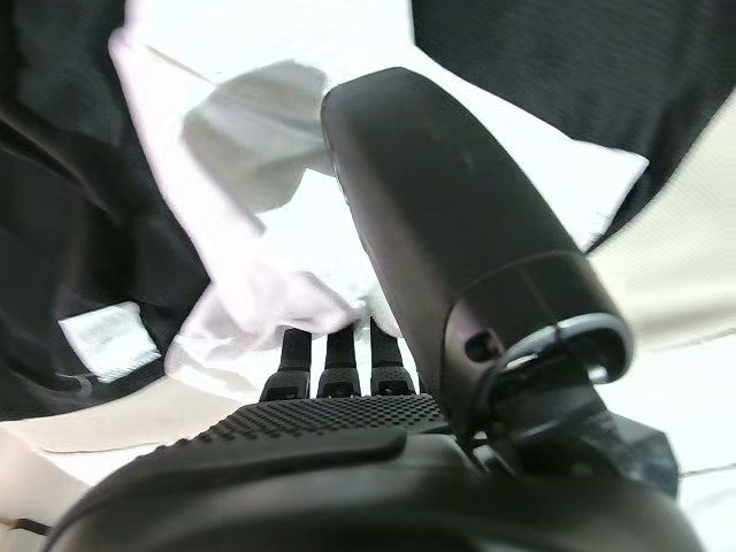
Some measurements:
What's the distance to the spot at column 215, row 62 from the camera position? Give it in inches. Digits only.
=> 5.6
